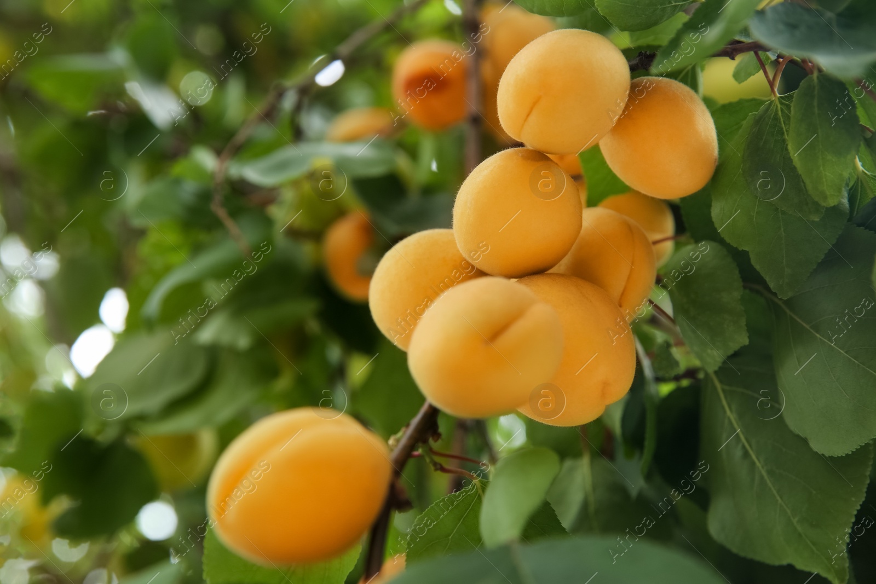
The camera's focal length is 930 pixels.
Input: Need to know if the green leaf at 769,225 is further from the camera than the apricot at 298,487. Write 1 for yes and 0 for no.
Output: 1
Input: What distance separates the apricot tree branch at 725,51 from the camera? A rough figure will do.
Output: Roughly 296 millimeters.
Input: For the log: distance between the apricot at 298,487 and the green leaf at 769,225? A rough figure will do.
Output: My estimate is 164 millimeters.
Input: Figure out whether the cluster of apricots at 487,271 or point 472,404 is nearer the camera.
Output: That would be point 472,404.
